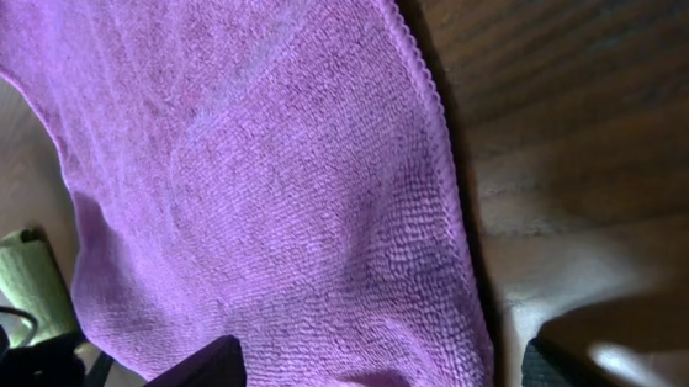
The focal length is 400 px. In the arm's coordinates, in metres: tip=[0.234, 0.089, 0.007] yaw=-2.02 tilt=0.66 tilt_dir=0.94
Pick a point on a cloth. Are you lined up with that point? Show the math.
Cloth: pixel (240, 115)
Spot straight below the gripper: (409, 342)
Error right in the picture ≈ -0.073 m
Error up in the picture ≈ 0.055 m
Picture right, in the arm's axes = (cos(yaw), sin(yaw)) = (cos(-2.02), sin(-2.02)) = (-0.434, -0.901)
Picture up, in the arm's axes = (-sin(yaw), cos(yaw)) = (0.901, -0.434)
Move = error right * picture right + error up * picture up = -0.073 * (-0.434, -0.901) + 0.055 * (0.901, -0.434) = (0.081, 0.042) m
New position = tip + move = (0.234, 0.089) + (0.081, 0.042) = (0.315, 0.131) m
Distance to move = sqrt(0.081^2 + 0.042^2) = 0.091 m
Lined up (within 0.02 m)? 0.091 >= 0.02, so no
